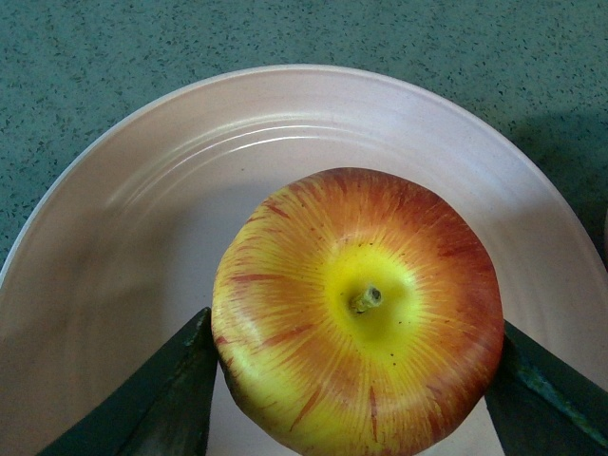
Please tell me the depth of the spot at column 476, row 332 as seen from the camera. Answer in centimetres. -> 7.7 cm
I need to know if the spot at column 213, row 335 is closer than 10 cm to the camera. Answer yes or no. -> yes
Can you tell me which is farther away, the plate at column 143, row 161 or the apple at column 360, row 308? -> the plate
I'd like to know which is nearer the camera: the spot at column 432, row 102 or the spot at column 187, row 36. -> the spot at column 432, row 102
